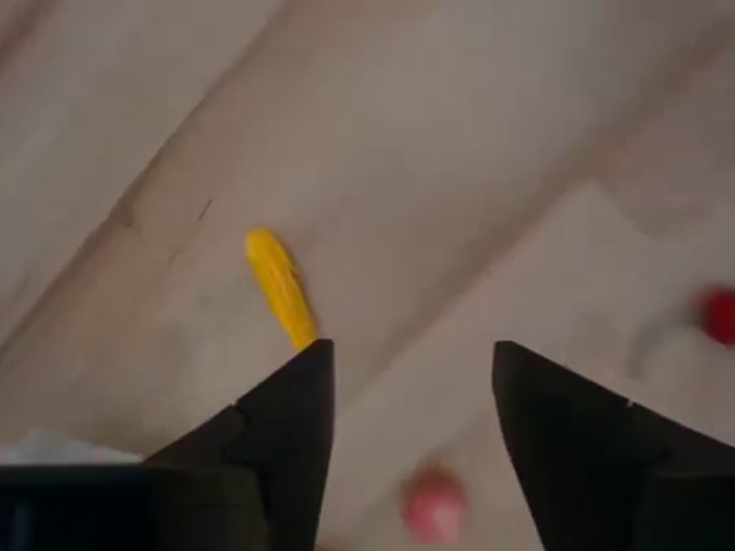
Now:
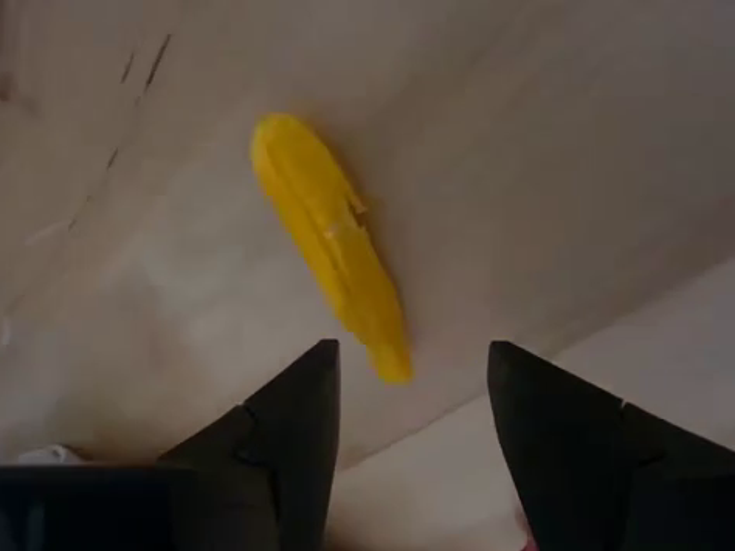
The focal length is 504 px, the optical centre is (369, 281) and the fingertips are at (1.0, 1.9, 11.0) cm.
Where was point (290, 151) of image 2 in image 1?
[265, 245]
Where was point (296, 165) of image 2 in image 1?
[268, 251]
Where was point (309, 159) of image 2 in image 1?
[273, 249]
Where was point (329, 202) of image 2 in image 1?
[281, 268]
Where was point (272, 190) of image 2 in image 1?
[254, 264]
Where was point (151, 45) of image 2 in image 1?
[205, 198]
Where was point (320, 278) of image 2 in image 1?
[277, 311]
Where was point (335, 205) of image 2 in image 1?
[284, 269]
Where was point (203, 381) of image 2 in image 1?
[199, 391]
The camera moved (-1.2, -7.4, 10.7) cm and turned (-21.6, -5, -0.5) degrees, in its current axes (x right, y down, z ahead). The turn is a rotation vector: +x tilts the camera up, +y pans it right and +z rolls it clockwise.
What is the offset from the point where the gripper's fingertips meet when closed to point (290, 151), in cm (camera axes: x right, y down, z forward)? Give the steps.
In image 1: (265, 245)
Lens distortion: small
Corrected for the turn = (265, 245) rotated by (21.6, 5, 0.5) degrees = (303, 40)
Disparity in y = 40 - 151 = -111 px
Pixels from centre = 40 - 281 = -241 px
Depth = (focal length · move down - pixels from centre · move ahead) / disparity = (504 · (-7.4) - (-241) · 10.7) / (-111) = (-3729.6 - (-2578.7)) / (-111) = -1150.9 / (-111) = 10.4 cm
Right of the camera = (x - centre x) · depth / focal length = (290 - 369) · 10.4 / 504 = -1.6 cm
Down from the camera = (y - centre y) · depth / focal length = (151 - 281) · 10.4 / 504 = -2.7 cm
From the fingertips = (right, down, depth) - fingertips = (-1.6, -2.7, 10.4) - (1.0, 1.9, 11.0) = (-2.6, -4.6, -0.6) cm
Between the fingers? no
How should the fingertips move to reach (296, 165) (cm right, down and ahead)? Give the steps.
In image 1: (268, 251)
Lens distortion: small
Corrected for the turn = (268, 251) rotated by (21.6, 5, 0.5) degrees = (307, 47)
Disparity in y = 47 - 165 = -118 px
Pixels from centre = 47 - 281 = -234 px
Depth = (focal length · move down - pixels from centre · move ahead) / disparity = (504 · (-7.4) - (-234) · 10.7) / (-118) = (-3729.6 - (-2503.8)) / (-118) = -1225.8 / (-118) = 10.4 cm
Right of the camera = (x - centre x) · depth / focal length = (296 - 369) · 10.4 / 504 = -1.5 cm
Down from the camera = (y - centre y) · depth / focal length = (165 - 281) · 10.4 / 504 = -2.4 cm
From the fingertips = (right, down, depth) - fingertips = (-1.5, -2.4, 10.4) - (1.0, 1.9, 11.0) = (-2.5, -4.3, -0.6) cm
Between the fingers? no
